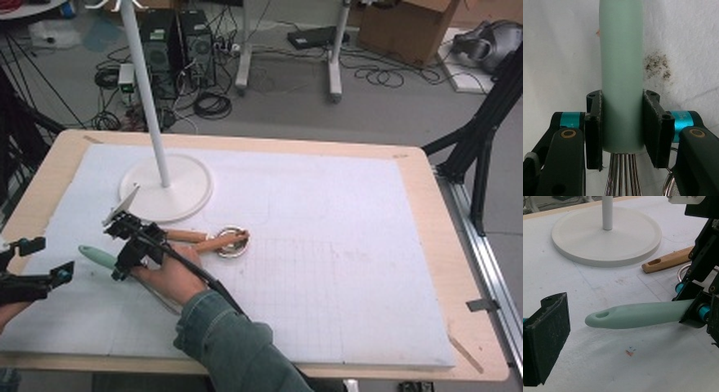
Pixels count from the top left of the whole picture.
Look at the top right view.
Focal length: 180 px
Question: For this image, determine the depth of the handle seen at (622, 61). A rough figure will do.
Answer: It's roughly 0.09 metres from the lens.

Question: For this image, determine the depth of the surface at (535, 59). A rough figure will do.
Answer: It's roughly 0.16 metres from the lens.

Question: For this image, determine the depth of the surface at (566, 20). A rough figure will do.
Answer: It's roughly 0.15 metres from the lens.

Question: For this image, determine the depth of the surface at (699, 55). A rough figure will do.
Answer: It's roughly 0.12 metres from the lens.

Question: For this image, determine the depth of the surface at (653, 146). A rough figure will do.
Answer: It's roughly 0.08 metres from the lens.

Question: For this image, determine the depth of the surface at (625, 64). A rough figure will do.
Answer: It's roughly 0.09 metres from the lens.

